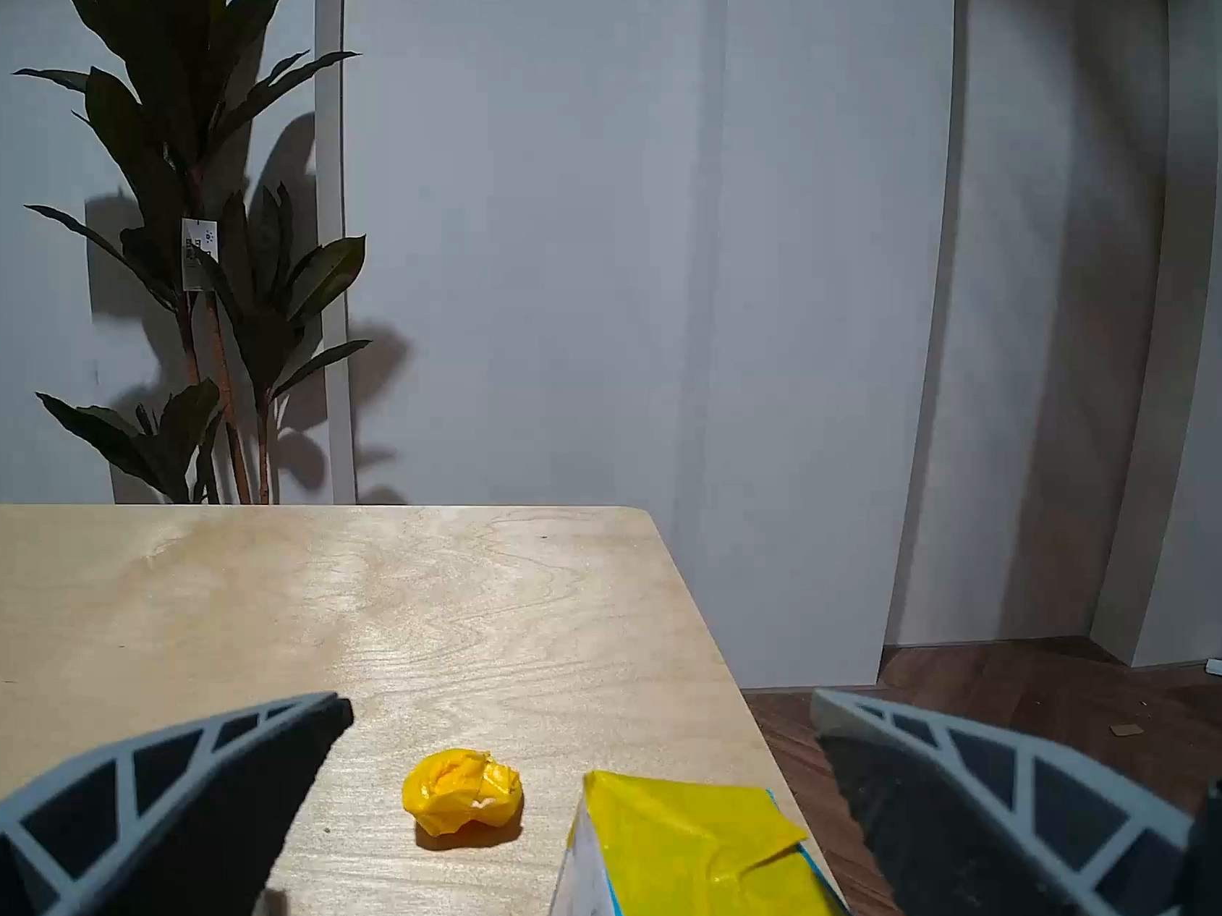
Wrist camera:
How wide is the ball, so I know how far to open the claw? The true width of the ball is 2.5 cm.
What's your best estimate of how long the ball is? The overall length of the ball works out to 3.5 cm.
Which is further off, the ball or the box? Out of the ball and the box, the one further from the camera is the ball.
